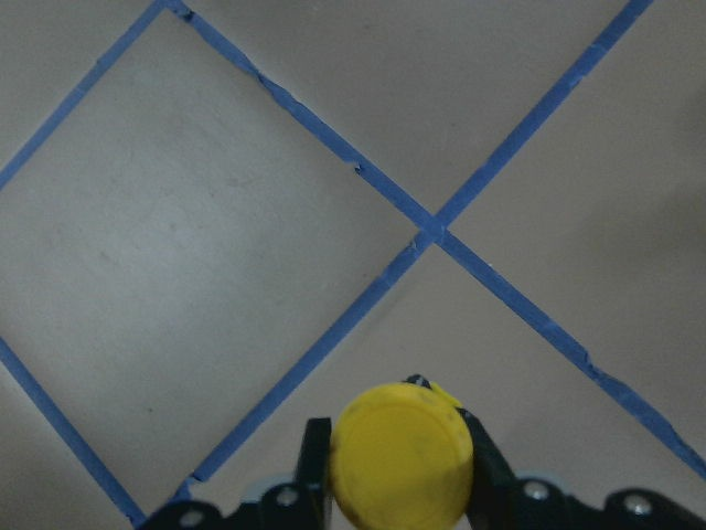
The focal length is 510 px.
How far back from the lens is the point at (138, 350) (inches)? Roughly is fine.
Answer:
12
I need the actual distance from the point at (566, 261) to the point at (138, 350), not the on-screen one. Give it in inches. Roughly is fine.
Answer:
10
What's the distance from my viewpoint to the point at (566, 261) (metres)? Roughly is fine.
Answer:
0.28
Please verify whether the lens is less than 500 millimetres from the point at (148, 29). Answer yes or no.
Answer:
Yes
